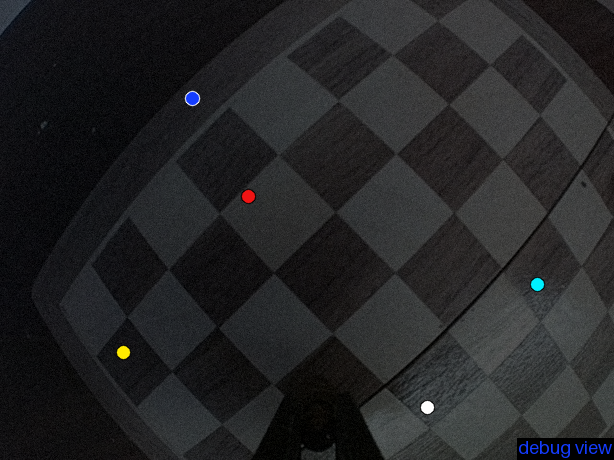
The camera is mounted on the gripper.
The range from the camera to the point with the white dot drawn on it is 10.8 centimetres.
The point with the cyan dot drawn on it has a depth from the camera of 10.6 centimetres.
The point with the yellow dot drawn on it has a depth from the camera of 11.9 centimetres.
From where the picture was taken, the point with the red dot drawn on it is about 11.6 centimetres away.
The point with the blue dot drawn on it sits 11.9 centimetres from the camera.
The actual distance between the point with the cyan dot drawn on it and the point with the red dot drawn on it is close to 11.7 centimetres.
